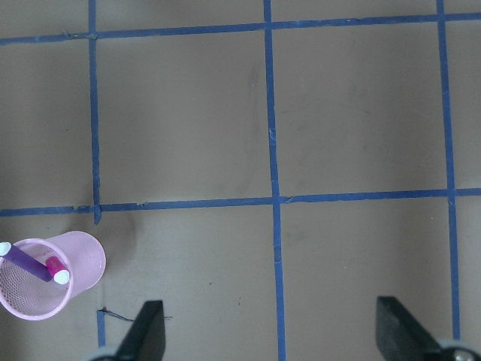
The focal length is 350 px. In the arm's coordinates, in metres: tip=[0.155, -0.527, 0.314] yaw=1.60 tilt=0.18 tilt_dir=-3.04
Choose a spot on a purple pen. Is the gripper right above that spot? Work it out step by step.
Purple pen: pixel (10, 252)
Where the gripper would land: (255, 239)
Gap right in the image ≈ -0.248 m
Gap up in the image ≈ 0.004 m
Image right, in the arm's axes = (cos(yaw), sin(yaw)) = (cos(1.60), sin(1.60)) = (-0.029, 1.000)
Image up, in the arm's axes = (-sin(yaw), cos(yaw)) = (-1.000, -0.029)
Move = gap right * image right + gap up * image up = -0.248 * (-0.029, 1.000) + 0.004 * (-1.000, -0.029) = (0.003, -0.248) m
Target = tip + move = (0.155, -0.527) + (0.003, -0.248) = (0.158, -0.775) m
Distance to move = sqrt(0.003^2 + (-0.248)^2) = 0.248 m
Lined up (within 0.02 m)? 0.248 >= 0.02, so no
